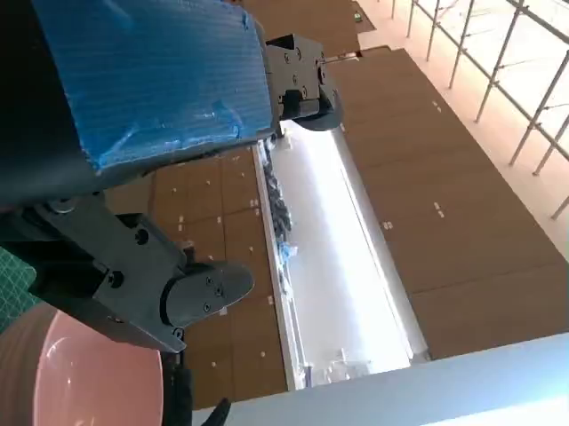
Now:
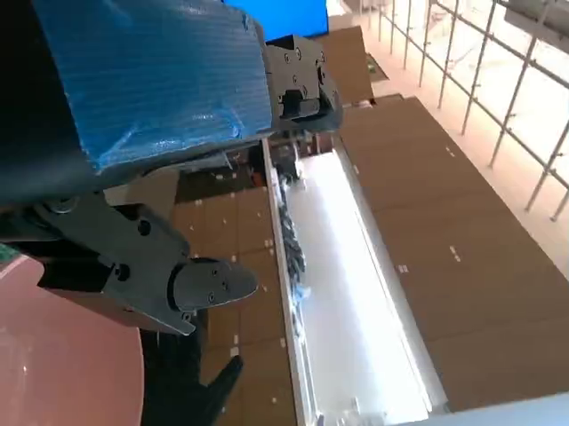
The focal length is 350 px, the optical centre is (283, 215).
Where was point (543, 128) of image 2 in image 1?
[531, 80]
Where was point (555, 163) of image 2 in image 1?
[540, 117]
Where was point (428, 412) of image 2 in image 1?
[410, 359]
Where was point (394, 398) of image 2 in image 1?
[378, 347]
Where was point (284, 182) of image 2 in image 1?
[269, 140]
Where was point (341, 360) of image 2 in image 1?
[328, 315]
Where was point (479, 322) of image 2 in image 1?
[460, 275]
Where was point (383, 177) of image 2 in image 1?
[369, 134]
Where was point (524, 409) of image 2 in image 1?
[498, 354]
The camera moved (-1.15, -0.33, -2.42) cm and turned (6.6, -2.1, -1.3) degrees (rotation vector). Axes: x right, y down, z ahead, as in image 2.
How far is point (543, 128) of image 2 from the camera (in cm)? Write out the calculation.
Same point in image 1: (531, 80)
Lens distortion: small
Corrected for the turn = (531, 80) rotated by (-6.6, 2.1, 1.3) degrees = (544, 127)
Parallax in x = 544 - 543 = 1 px, too small to triangulate
Depth by eye ≈ 310.2 cm
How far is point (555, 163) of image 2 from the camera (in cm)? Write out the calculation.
Same point in image 1: (540, 117)
Lens distortion: small
Corrected for the turn = (540, 117) rotated by (-6.6, 2.1, 1.3) degrees = (555, 163)
Parallax in x = 555 - 555 = 0 px, too small to triangulate
Depth by eye ≈ 297.2 cm
